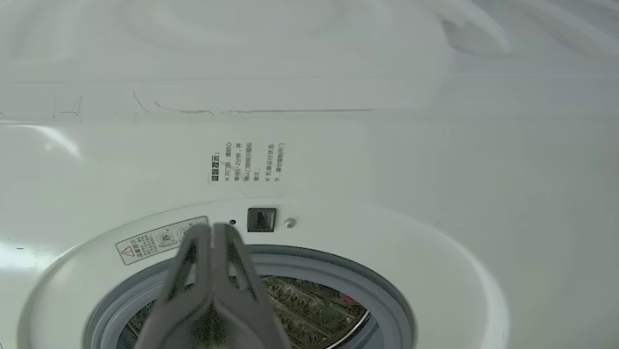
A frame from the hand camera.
- Give me the range from the camera to the spot at <30, 290>. A rough figure will do.
- From the viewpoint of this photo, the spot at <30, 290> is 309 millimeters away.
- In terms of depth, which comes first from the camera: the spot at <213, 6> or the spot at <76, 126>?
- Of the spot at <213, 6> and the spot at <76, 126>, the shallower in depth is the spot at <76, 126>.
- quick check: the spot at <616, 238> or the spot at <98, 181> closer to cam?
- Comparing how far the spot at <616, 238> and the spot at <98, 181> are from the camera, the nearer is the spot at <98, 181>.
- how about the spot at <397, 264>, is it farther than 800 millimeters from the camera
- no
- How far from the camera would you say the spot at <336, 55> is? A rough figure will do.
- The spot at <336, 55> sits 356 millimeters from the camera.
- What's the 3D distance the spot at <76, 126> to the spot at <98, 181>? A rough figure will do.
- The straight-line distance between the spot at <76, 126> and the spot at <98, 181> is 41 millimeters.
